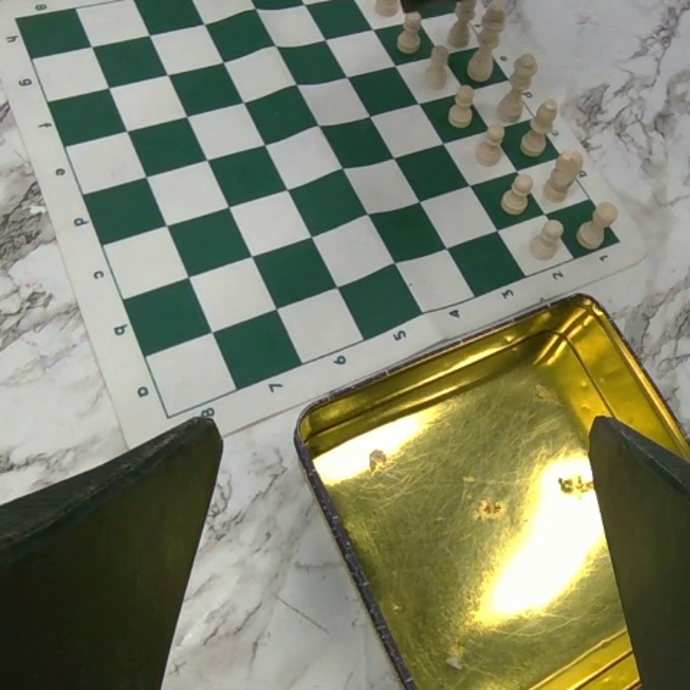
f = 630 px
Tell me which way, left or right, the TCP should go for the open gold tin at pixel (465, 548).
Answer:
right
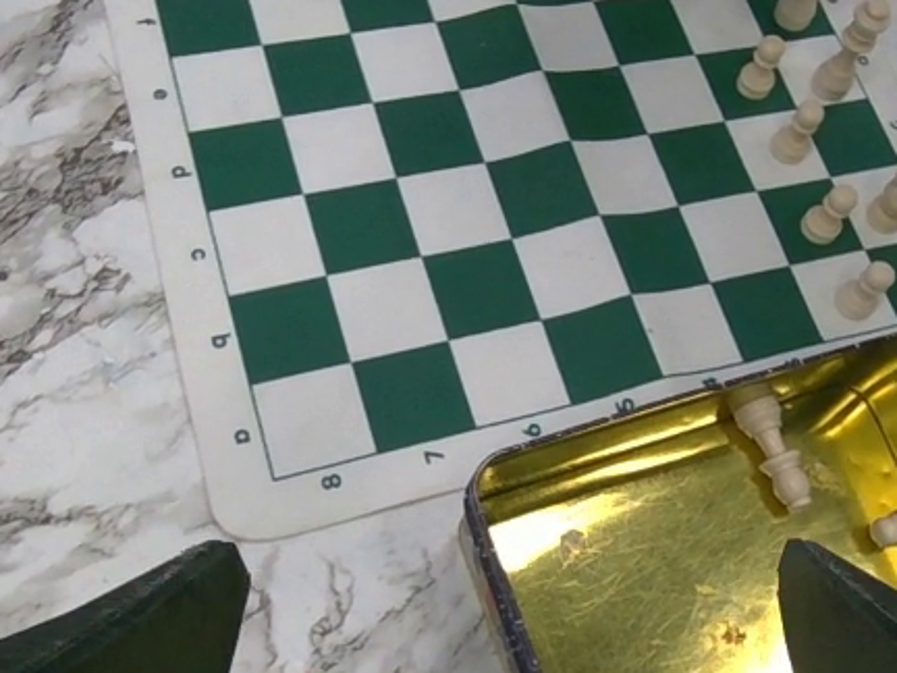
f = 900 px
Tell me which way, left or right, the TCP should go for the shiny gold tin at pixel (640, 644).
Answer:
right
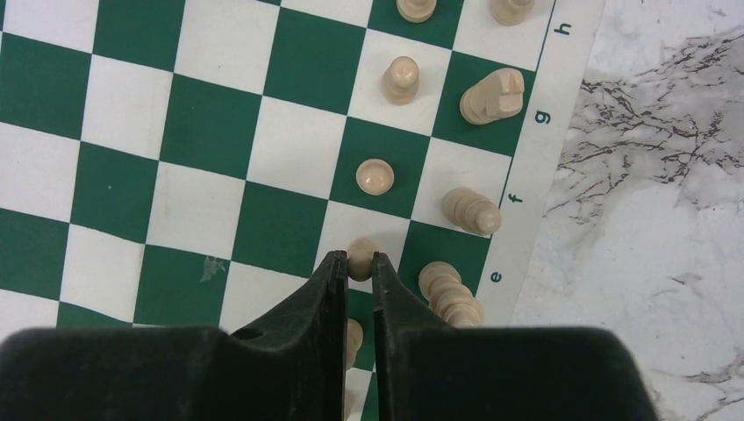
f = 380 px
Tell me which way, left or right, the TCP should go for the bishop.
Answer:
right
